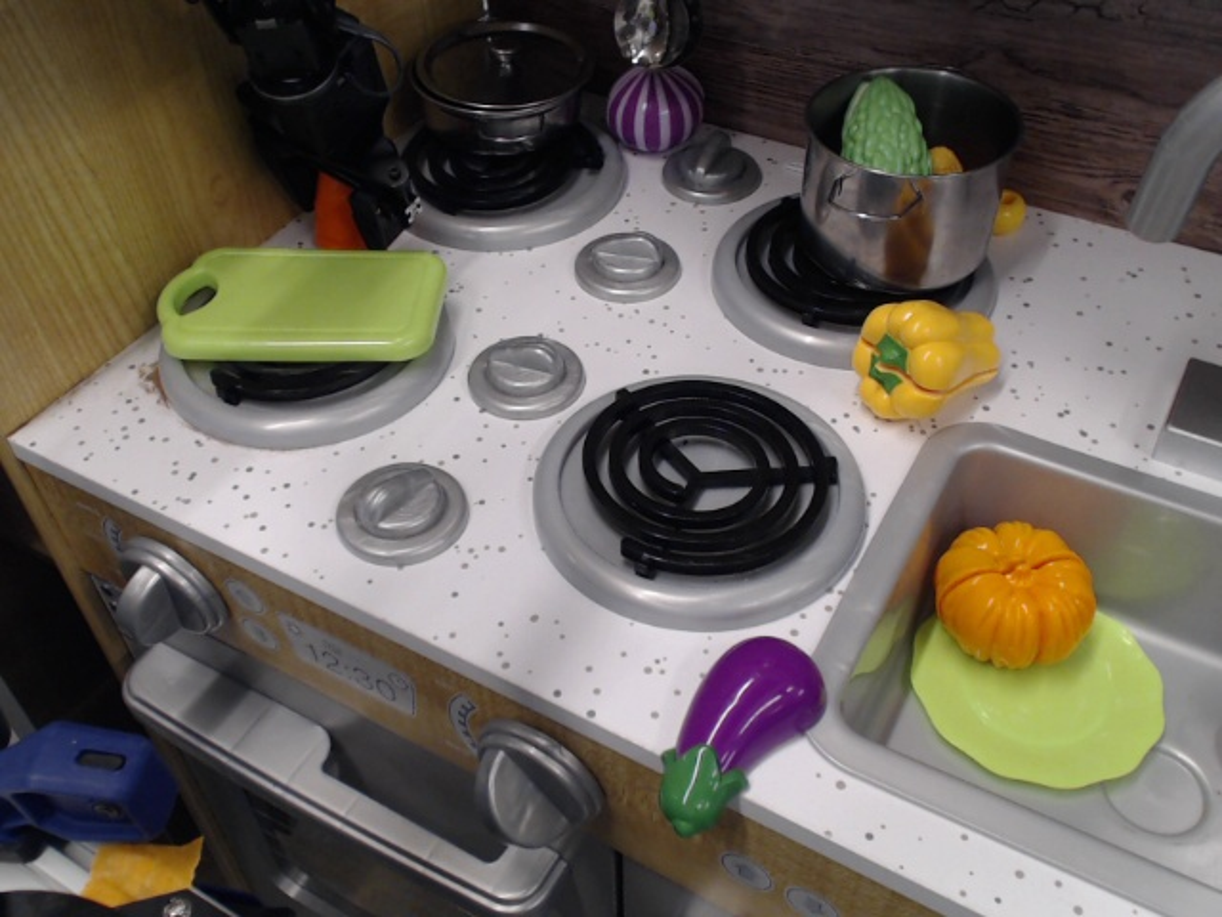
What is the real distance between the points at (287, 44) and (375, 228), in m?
0.098
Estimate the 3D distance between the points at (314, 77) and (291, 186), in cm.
9.9
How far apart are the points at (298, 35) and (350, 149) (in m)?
0.067
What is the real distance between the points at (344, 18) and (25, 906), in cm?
38.6
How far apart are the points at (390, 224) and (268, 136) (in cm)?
7.0
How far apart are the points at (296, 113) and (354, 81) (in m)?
0.030
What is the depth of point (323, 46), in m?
0.498
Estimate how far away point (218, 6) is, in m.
0.465
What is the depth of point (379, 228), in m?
0.552
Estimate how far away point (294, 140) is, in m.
0.534
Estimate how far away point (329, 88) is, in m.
0.506
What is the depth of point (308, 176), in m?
0.588
